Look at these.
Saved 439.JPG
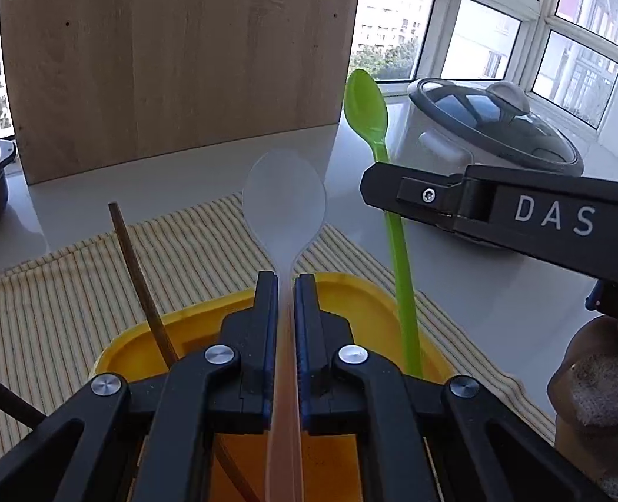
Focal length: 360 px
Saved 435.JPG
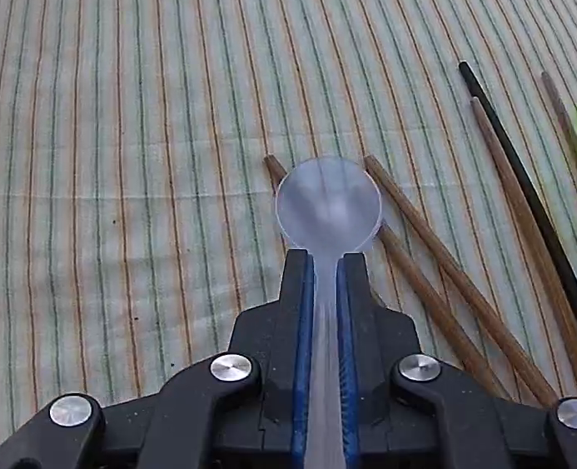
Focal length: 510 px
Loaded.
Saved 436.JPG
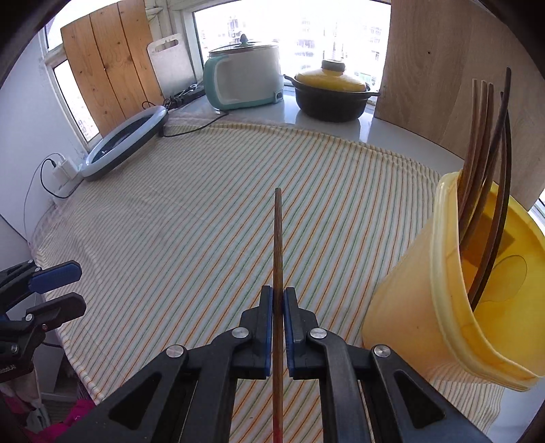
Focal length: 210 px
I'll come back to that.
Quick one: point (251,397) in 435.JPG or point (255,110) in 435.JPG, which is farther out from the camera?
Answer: point (255,110) in 435.JPG
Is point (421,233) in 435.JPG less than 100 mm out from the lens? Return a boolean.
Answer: False
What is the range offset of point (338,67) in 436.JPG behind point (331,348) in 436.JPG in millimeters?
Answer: 222
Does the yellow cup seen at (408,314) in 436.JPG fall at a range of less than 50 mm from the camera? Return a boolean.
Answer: False
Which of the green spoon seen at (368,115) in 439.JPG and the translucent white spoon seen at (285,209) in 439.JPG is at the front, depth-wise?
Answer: translucent white spoon
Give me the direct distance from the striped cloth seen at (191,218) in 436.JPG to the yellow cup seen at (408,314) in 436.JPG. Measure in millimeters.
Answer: 244
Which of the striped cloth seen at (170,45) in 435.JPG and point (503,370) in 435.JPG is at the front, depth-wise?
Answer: point (503,370) in 435.JPG
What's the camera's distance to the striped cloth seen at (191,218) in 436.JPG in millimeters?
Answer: 247
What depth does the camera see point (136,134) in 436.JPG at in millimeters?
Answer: 301
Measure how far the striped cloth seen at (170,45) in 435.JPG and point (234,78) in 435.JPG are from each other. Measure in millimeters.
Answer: 33
